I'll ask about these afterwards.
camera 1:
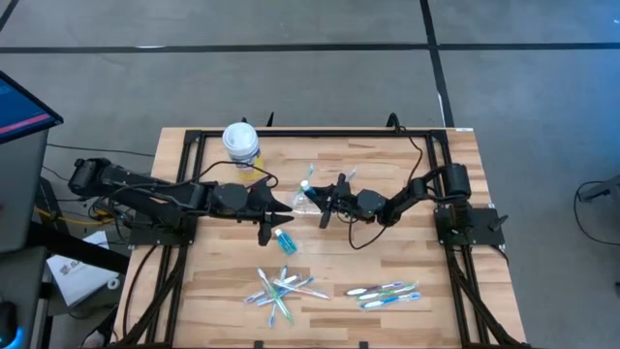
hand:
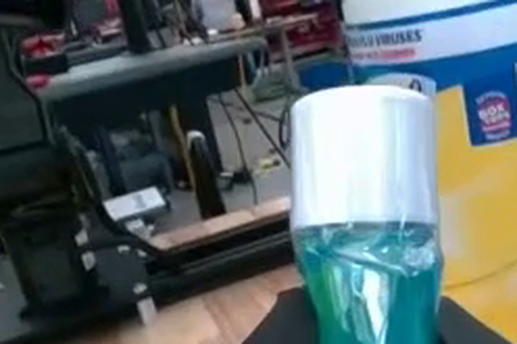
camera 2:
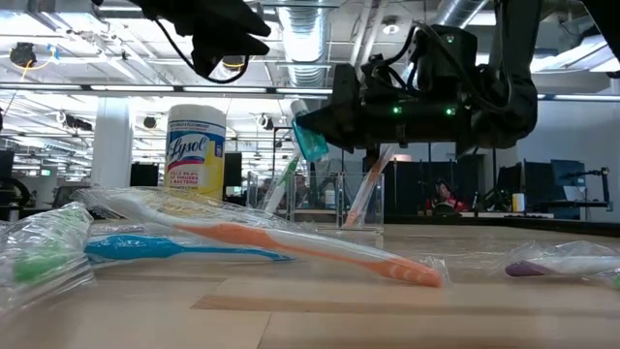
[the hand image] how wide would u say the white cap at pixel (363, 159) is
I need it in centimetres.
2.1
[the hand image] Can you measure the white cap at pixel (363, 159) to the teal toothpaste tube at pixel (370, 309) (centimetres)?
2.1
